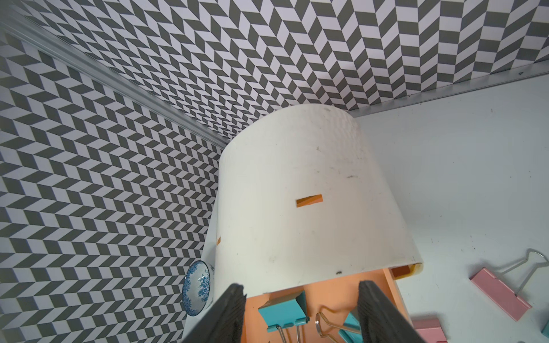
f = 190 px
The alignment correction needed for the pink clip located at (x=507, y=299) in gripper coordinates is 26.1 centimetres right and 13.5 centimetres down.
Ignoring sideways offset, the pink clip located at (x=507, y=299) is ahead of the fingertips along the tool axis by 8.3 centimetres.
